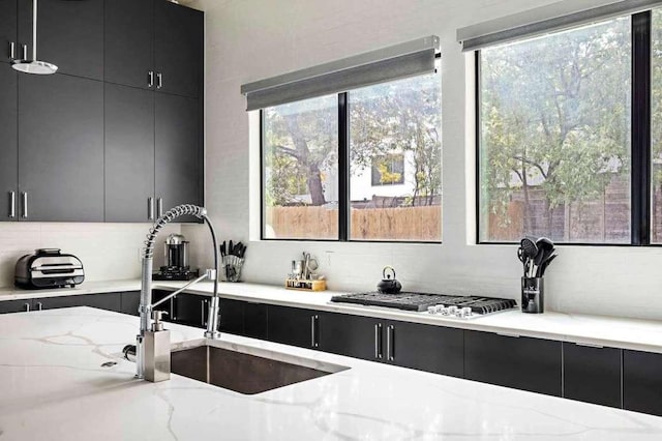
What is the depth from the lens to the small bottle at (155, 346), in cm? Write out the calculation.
Opposite edges: (156, 310), (156, 382)
Physical span across the view ≈ 19.4 cm
Span in pixels = 382 - 310 = 72 px
Focal length ≈ 610 px
Depth = focal length × physical span / span in pixels = 610 × 19.4 / 72 = 164.4 cm
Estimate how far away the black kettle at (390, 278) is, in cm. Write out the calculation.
Opposite edges: (389, 265), (389, 294)
Physical span across the view ≈ 16.3 cm
Span in pixels = 294 - 265 = 29 px
Depth = focal length × physical span / span in pixels = 610 × 16.3 / 29 = 342.9 cm
